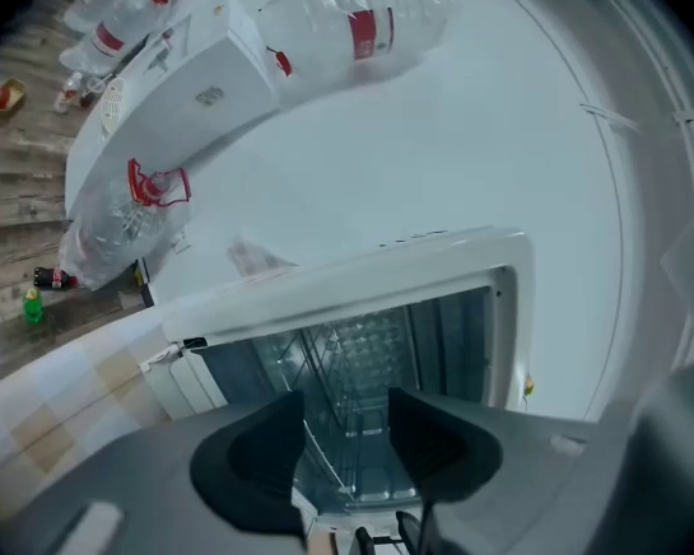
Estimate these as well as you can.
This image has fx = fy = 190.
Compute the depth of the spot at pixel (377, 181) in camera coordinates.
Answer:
470 mm.
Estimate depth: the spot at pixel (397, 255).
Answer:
84 mm.
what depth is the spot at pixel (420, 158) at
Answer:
453 mm.
